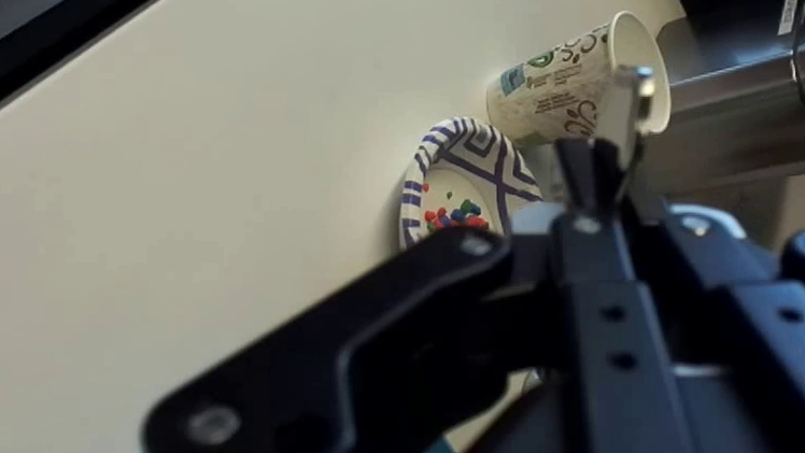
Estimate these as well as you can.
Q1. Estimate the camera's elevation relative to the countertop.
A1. Roughly 32.2 cm.

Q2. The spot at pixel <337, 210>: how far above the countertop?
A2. Roughly 0.0 cm.

